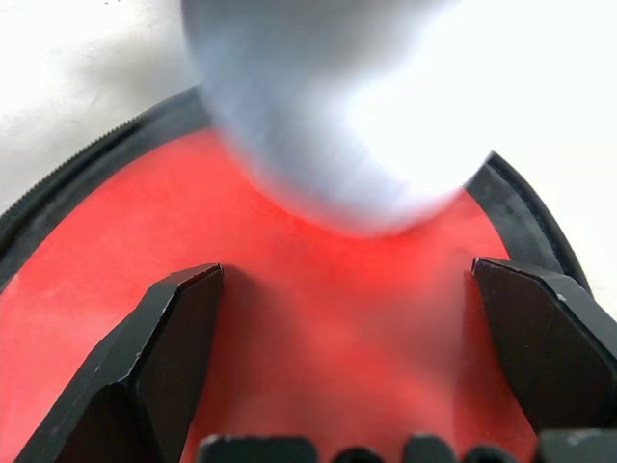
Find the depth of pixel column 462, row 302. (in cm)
10.0 cm

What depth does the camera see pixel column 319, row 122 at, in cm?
11.2 cm

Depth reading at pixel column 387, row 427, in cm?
8.4 cm

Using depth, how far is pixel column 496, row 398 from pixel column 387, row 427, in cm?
2.6 cm

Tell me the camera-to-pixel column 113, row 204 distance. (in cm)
11.4 cm

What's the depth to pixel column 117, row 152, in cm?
12.3 cm

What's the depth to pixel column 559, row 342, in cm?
6.9 cm

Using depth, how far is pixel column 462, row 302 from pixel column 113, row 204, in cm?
10.4 cm

